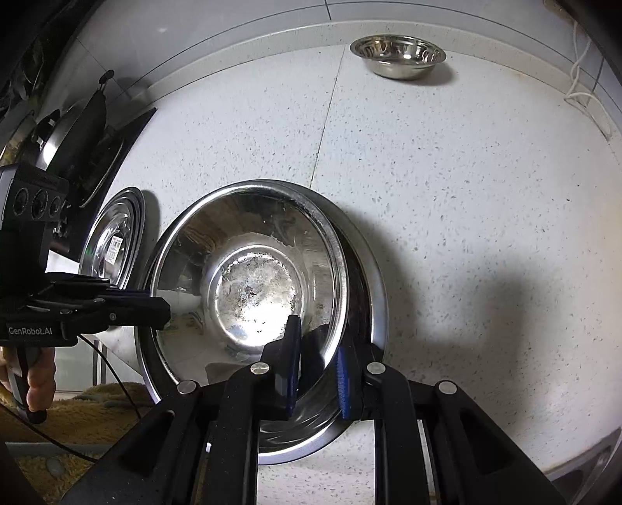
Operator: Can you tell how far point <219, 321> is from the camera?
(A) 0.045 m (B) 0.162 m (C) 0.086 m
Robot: B
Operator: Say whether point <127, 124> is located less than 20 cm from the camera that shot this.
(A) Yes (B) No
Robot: B
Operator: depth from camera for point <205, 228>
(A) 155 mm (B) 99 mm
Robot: A
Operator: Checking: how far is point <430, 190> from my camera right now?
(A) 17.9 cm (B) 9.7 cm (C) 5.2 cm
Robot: A
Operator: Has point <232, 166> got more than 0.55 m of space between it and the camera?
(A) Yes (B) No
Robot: B
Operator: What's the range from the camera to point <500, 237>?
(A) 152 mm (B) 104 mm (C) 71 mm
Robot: A
